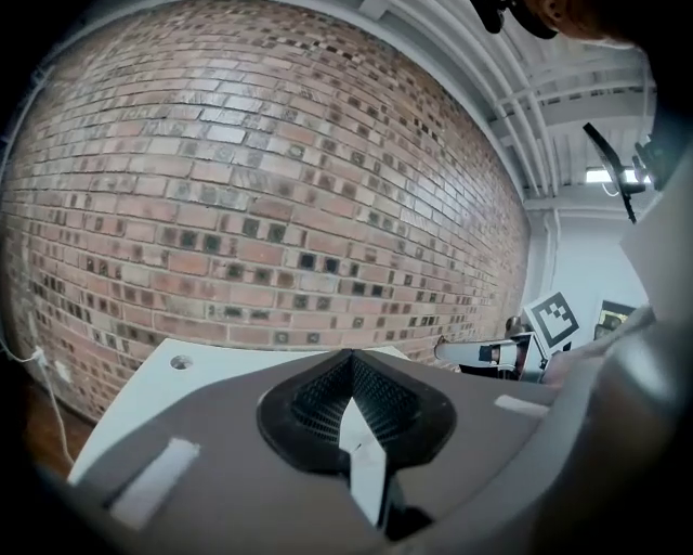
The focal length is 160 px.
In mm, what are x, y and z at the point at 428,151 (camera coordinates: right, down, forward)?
(364, -560, 599)

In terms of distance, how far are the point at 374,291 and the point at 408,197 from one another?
0.384m

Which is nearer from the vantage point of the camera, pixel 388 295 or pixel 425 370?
pixel 425 370

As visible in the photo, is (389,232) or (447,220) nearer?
(389,232)

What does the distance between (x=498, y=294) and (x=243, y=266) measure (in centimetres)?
188.0

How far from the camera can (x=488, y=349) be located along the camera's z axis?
0.144 m

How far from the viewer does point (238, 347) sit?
15.83 inches

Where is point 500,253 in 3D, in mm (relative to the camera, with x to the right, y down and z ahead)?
(1316, -180, 1105)

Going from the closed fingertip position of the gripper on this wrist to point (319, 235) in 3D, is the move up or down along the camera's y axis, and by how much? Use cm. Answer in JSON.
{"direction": "up", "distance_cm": 16.4}

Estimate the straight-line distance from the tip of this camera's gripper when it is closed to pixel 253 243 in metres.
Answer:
0.400

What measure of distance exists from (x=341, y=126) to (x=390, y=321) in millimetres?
730

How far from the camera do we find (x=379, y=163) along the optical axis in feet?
1.660

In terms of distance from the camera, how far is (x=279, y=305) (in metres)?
0.441

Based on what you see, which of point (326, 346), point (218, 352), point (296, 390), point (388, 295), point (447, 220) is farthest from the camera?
point (447, 220)

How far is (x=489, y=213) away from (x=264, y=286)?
144.5 centimetres

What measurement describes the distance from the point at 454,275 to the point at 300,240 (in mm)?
786

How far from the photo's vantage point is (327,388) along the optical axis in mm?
78

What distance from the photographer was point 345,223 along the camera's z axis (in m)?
0.490

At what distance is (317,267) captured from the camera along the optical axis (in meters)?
0.474

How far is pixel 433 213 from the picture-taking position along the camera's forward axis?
652 mm

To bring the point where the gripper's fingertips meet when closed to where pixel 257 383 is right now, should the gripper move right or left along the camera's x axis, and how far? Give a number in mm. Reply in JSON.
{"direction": "left", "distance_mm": 50}

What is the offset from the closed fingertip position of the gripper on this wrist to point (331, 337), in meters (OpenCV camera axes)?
(-0.064, 0.162, 0.419)

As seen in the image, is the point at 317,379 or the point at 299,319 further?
the point at 299,319

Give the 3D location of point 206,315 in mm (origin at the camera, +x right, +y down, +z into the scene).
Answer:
(-386, 115, 355)

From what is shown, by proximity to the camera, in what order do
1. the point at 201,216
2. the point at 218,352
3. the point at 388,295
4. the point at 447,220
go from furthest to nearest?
the point at 447,220 > the point at 388,295 > the point at 218,352 > the point at 201,216

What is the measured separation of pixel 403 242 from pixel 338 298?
323mm

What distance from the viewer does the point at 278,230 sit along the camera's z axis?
0.412 m
